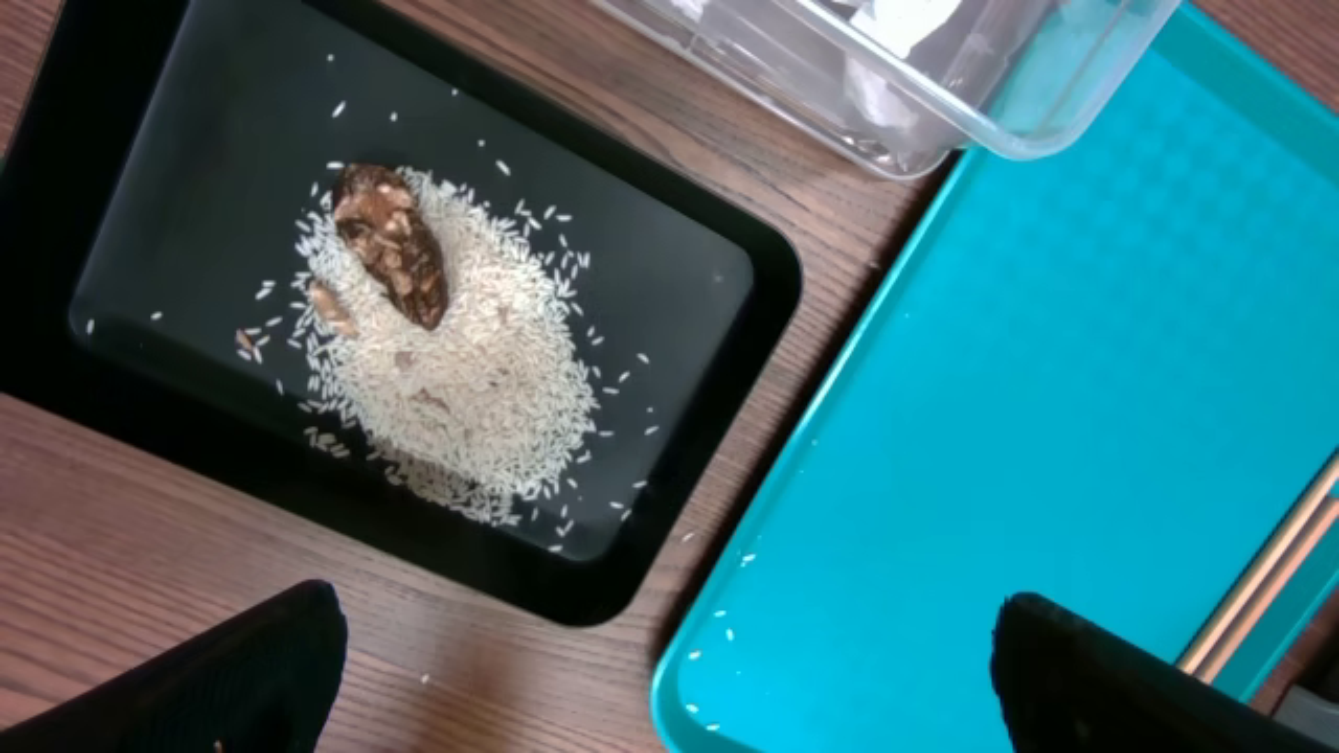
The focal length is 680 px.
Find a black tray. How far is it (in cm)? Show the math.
Location: (178, 137)
Edges: (282, 507), (470, 60)
Apparent span = √((470 - 282)² + (507 - 60)²) = 485 px
True span ≈ 20.1 cm
Depth = focal length · true span / apparent span = 680 · 20.1 / 485 = 28.2 cm
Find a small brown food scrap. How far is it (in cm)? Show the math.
Location: (383, 231)
Edges: (343, 170), (446, 304)
Apparent span = √((446 - 343)² + (304 - 170)²) = 169 px
True span ≈ 6.5 cm
Depth = focal length · true span / apparent span = 680 · 6.5 / 169 = 26.2 cm
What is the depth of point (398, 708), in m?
0.33
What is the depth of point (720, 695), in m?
0.35
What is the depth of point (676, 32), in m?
0.27
